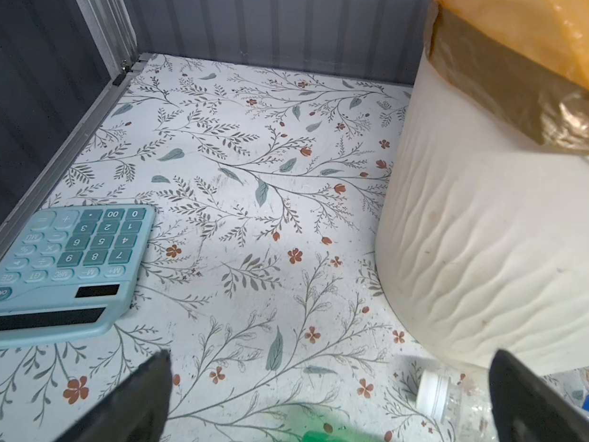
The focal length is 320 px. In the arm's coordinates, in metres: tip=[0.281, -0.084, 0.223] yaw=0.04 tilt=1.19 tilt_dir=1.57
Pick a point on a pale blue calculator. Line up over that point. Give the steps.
Pale blue calculator: at (61, 271)
Going straight down, the gripper lands at: (302, 440)
Error right in the image ≈ -0.222 m
Error up in the image ≈ 0.117 m
Image right, in the arm's axes = (cos(yaw), sin(yaw)) = (cos(0.04), sin(0.04)) = (0.999, 0.040)
Image up, in the arm's axes = (-sin(yaw), cos(yaw)) = (-0.040, 0.999)
Move = error right * image right + error up * image up = -0.222 * (0.999, 0.040) + 0.117 * (-0.040, 0.999) = (-0.226, 0.108) m
Goal = tip + move = (0.281, -0.084) + (-0.226, 0.108) = (0.055, 0.024) m
Distance to move = sqrt((-0.226)^2 + 0.108^2) = 0.250 m
Lined up before moving (within 0.02 m)? 0.250 >= 0.02, so no
